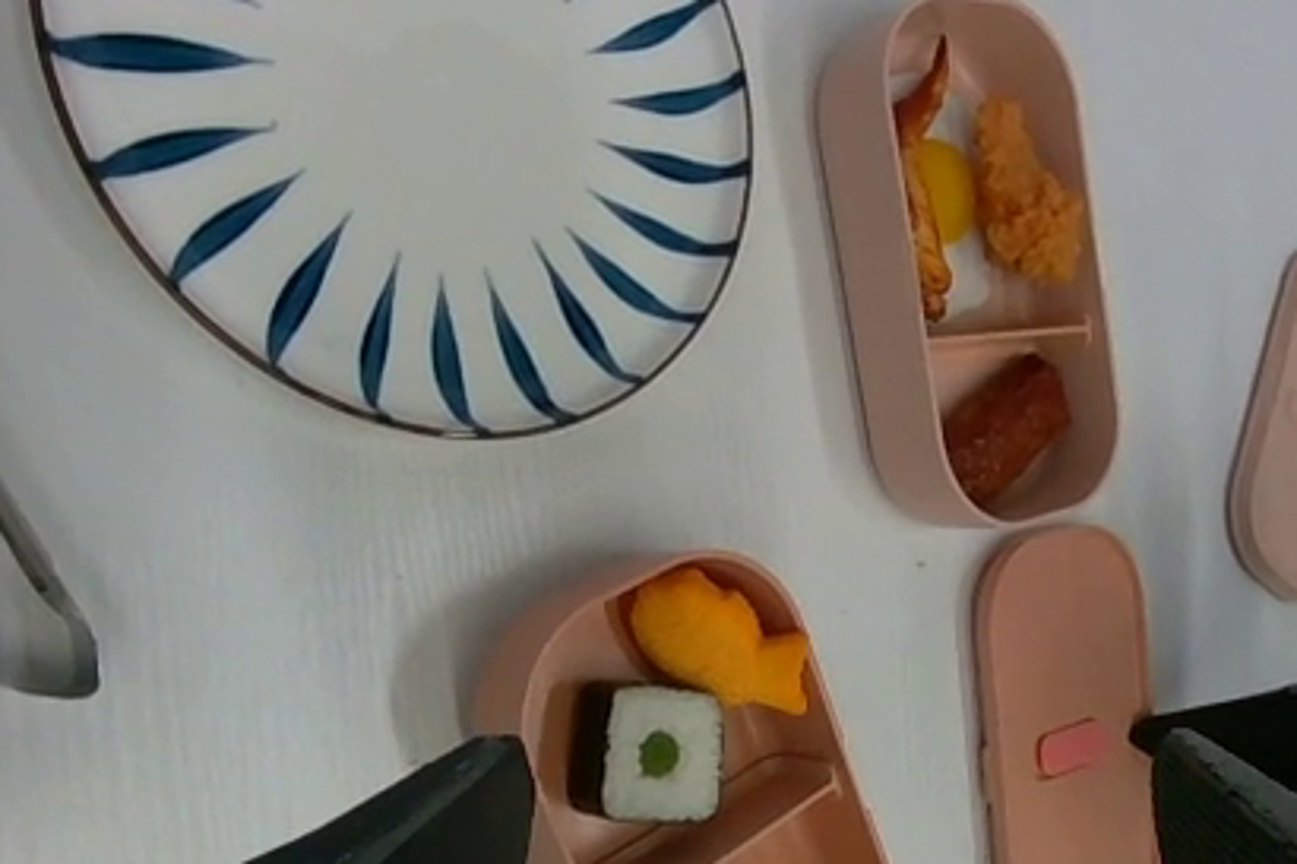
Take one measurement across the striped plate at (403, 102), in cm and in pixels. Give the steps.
True size ~ 19.7 cm
Opposite edges: (71, 139), (748, 139)
Apparent size = 748 - 71 = 677 px
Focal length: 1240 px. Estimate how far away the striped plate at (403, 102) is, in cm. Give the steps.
Distance from the camera = focal length * true size / apparent size = 1240 * 19.7 / 677 = 36.1 cm
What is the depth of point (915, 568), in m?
0.479
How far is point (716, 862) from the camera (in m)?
0.379
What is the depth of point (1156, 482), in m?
0.574
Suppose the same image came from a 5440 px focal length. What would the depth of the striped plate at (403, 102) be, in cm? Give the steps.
Distance from the camera = focal length * true size / apparent size = 5440 * 19.7 / 677 = 158.3 cm
